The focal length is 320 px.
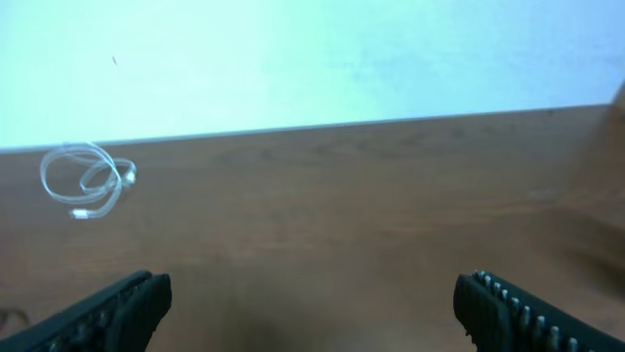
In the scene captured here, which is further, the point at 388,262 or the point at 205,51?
the point at 205,51

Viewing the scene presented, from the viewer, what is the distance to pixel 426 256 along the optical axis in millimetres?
450

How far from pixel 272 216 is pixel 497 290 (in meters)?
0.437

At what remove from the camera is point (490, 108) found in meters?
0.813

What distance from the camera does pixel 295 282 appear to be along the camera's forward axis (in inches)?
16.13

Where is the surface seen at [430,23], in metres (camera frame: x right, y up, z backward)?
(0.239, 0.317, -0.655)

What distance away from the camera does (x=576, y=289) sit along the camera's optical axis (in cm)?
41.5

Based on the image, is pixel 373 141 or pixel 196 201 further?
pixel 373 141

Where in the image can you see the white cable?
[90,180]

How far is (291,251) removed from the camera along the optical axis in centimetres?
44.9

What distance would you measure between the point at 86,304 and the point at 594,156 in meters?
0.894

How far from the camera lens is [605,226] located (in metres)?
0.510

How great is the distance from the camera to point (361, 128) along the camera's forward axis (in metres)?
0.738

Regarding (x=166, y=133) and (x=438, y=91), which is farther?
(x=438, y=91)

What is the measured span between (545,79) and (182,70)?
864mm

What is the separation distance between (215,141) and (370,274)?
431 millimetres

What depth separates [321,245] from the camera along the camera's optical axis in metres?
0.459

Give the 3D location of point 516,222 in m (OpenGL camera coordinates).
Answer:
(0.326, -0.074, -0.511)
